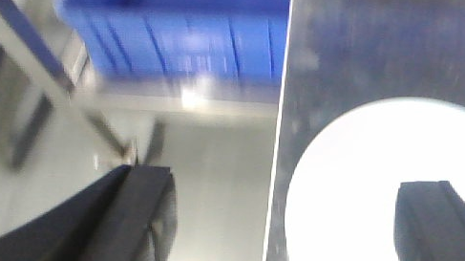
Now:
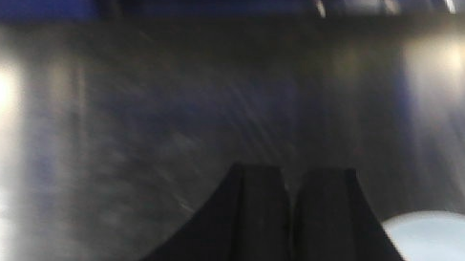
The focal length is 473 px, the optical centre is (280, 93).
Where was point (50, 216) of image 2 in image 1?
[348, 60]
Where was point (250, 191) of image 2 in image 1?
on the gripper
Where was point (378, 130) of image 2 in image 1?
out of view
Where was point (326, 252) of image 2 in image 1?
on the gripper
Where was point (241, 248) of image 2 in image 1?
on the gripper
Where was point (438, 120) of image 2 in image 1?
out of view
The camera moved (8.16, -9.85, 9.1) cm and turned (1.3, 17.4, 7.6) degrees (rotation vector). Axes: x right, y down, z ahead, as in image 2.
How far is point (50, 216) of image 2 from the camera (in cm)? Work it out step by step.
In image 1: (348, 60)
Lens distortion: small
With the camera's turn undone = (348, 60) rotated by (-1.3, -17.4, -7.6) degrees = (199, 72)
Shift in x = 199 − 50 = 149 px
Pixels from centre = 199 − 280 = -81 px
Depth = (focal length × move right − pixels from centre × move ahead) / shift = (473 × 8.16 − (-81) × 9.1) / 149 = (3859.68 − (-737.1)) / 149 = 4596.78 / 149 = 30.9 cm
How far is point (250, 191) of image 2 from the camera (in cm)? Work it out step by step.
In image 1: it moves with the camera, so can't triangulate
Estimated depth ≈ 10.4 cm
